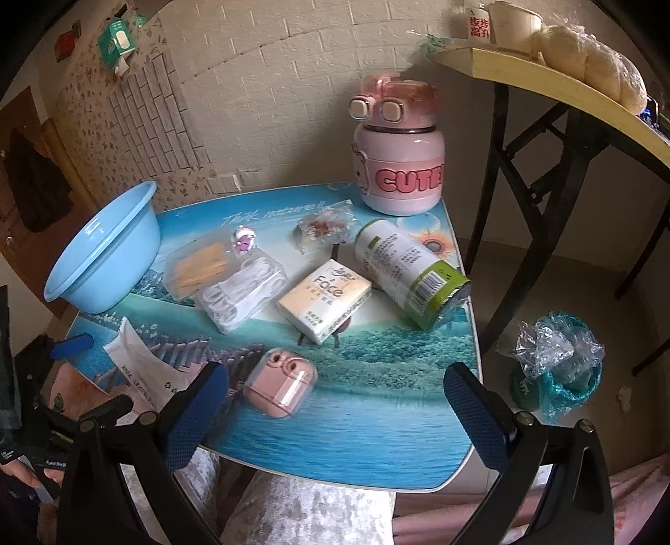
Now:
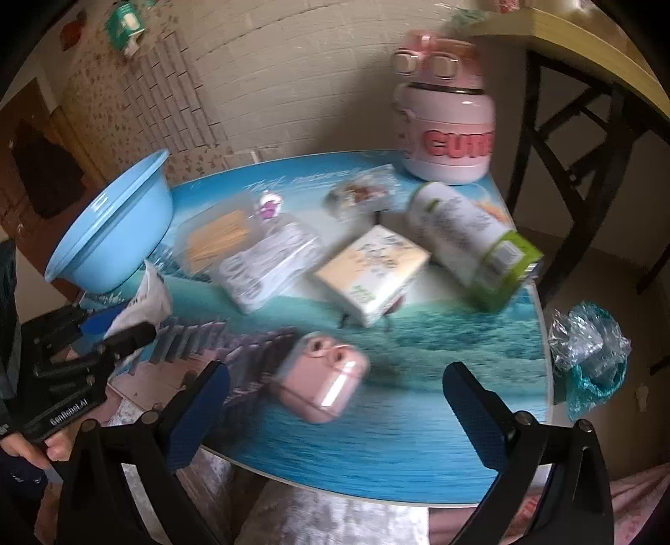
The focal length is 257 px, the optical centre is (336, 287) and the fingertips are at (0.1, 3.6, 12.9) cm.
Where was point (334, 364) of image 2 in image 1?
[290, 372]
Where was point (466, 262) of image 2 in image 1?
[401, 290]
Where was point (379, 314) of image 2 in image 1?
[328, 334]
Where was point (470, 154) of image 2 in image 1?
[419, 188]
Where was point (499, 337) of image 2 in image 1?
[433, 351]
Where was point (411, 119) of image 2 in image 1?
[366, 159]
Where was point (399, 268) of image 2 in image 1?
[344, 296]
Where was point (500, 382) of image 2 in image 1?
[432, 389]
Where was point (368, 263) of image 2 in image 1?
[320, 292]
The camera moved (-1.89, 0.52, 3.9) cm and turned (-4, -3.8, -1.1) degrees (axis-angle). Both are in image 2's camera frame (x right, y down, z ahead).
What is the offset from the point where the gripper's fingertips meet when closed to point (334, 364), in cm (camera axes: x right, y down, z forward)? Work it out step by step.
In image 1: (290, 372)
Lens distortion: too large to triangulate
Depth by eye ≈ 11.8 cm
Right of the camera = (x - centre x) × depth / focal length = (334 - 336) × 11.8 / 257 = -0.1 cm
Down from the camera = (y - centre y) × depth / focal length = (364 - 287) × 11.8 / 257 = 3.5 cm
From the fingertips = (right, down, depth) - fingertips = (-0.1, 3.5, 11.8) - (0.1, 3.6, 12.9) = (-0.2, -0.1, -1.1) cm
Between the fingers? yes
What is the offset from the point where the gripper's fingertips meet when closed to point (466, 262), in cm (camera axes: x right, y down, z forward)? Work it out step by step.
In image 1: (401, 290)
Lens distortion: too large to triangulate
Depth by eye ≈ 13.5 cm
Right of the camera ≈ 7.6 cm
Down from the camera ≈ -1.4 cm
From the fingertips = (right, down, depth) - fingertips = (7.6, -1.4, 13.5) - (0.1, 3.6, 12.9) = (7.5, -5.0, 0.6) cm
Between the fingers? no
